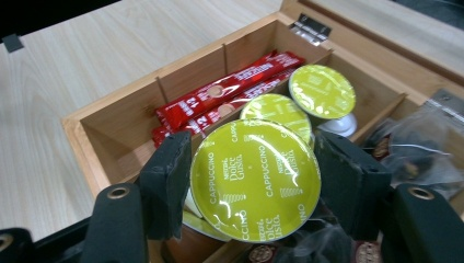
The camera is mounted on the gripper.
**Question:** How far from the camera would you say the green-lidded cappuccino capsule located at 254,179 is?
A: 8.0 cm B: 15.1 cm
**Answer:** A

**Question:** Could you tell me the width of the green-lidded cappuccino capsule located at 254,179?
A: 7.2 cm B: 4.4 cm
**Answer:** B

